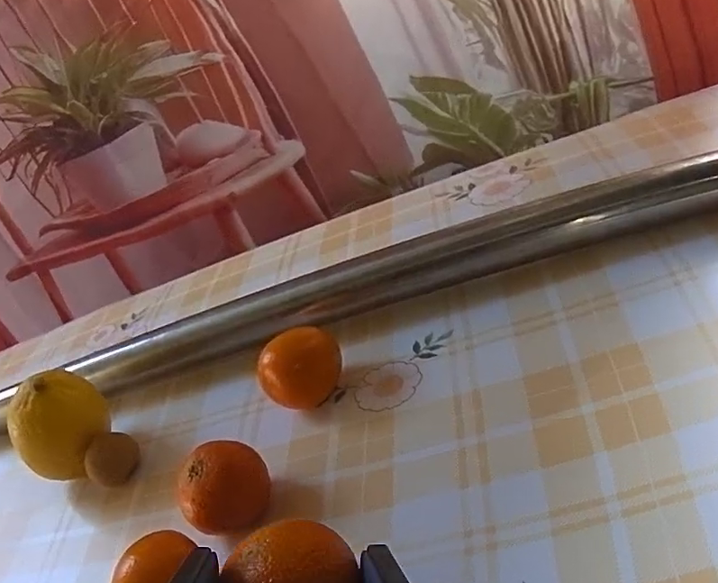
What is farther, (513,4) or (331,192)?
(331,192)

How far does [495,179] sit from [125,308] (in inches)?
11.36

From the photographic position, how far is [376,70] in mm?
695

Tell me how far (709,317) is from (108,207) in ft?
2.42

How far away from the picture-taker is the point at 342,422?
29.0 centimetres

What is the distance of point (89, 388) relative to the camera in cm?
32.6

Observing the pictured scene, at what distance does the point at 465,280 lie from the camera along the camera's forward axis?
1.075 ft

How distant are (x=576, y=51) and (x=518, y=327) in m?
0.47

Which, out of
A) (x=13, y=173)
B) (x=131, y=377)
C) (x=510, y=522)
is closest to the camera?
(x=510, y=522)

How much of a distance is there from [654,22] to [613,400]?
530 millimetres

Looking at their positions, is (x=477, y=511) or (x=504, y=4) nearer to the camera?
(x=477, y=511)

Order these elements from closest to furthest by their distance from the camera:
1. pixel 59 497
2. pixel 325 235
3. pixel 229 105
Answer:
1. pixel 59 497
2. pixel 325 235
3. pixel 229 105

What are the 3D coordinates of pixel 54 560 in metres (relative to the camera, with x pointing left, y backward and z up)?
(0.150, -0.289, -0.129)

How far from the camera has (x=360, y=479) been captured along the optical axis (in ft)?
0.84

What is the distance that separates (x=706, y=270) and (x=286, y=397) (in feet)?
0.64

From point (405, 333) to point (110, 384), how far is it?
183 millimetres

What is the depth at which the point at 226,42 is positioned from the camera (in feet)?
2.25

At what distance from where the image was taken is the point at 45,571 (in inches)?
11.17

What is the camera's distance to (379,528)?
0.23 metres

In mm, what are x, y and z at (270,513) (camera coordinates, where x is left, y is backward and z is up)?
(35, -262, -90)

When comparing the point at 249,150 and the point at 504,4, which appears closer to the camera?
the point at 504,4

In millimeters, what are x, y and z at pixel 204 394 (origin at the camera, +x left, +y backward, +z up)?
(82, -350, -54)

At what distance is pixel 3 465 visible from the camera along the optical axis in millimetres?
383
